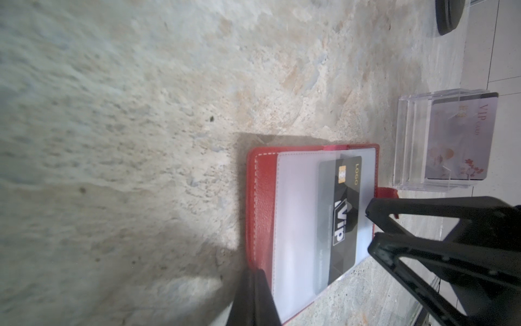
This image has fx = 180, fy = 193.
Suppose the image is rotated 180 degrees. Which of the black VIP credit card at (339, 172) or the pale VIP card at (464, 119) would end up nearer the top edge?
the black VIP credit card
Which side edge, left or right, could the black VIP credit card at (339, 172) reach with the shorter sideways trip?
right
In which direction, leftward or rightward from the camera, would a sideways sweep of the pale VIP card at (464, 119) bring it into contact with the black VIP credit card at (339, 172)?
leftward
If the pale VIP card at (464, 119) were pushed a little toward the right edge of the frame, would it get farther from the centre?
yes
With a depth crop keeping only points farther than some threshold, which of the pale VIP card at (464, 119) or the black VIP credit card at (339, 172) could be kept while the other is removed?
the pale VIP card
